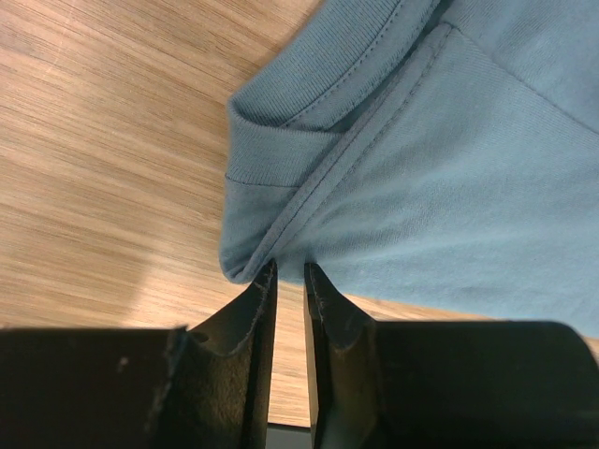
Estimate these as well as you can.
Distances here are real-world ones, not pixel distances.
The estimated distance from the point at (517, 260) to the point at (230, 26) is 6 inches.
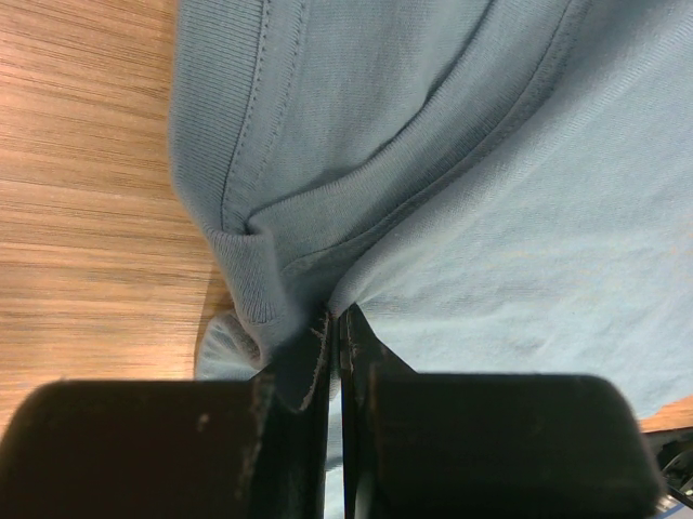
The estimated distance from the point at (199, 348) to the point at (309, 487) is 3 inches.
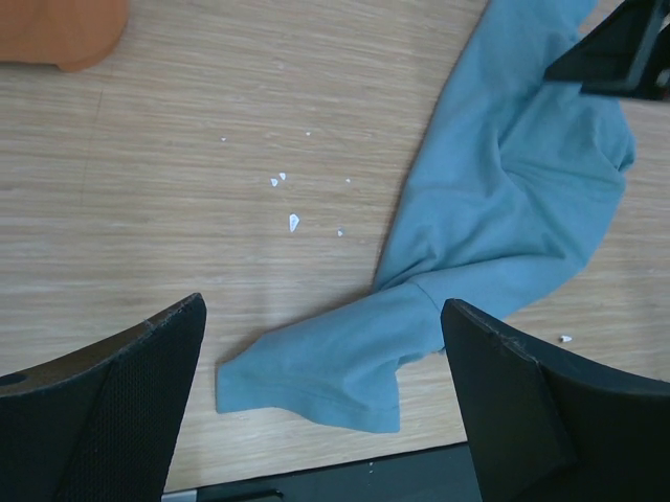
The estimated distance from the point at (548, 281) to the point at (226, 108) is 15 inches.
